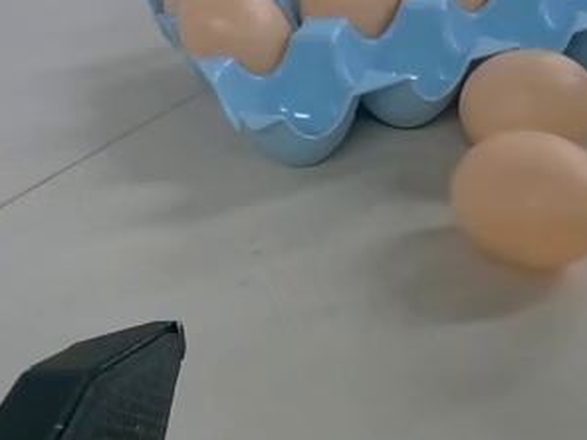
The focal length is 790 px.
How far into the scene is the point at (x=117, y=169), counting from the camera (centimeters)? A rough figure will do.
About 30 centimeters.
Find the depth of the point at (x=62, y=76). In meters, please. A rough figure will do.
About 0.37 meters.
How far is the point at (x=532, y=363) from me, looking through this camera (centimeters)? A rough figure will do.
About 20 centimeters.
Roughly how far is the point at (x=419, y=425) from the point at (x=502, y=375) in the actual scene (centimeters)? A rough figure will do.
About 3 centimeters.
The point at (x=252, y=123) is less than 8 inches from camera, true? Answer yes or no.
No.
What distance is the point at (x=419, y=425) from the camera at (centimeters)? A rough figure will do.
About 18 centimeters.
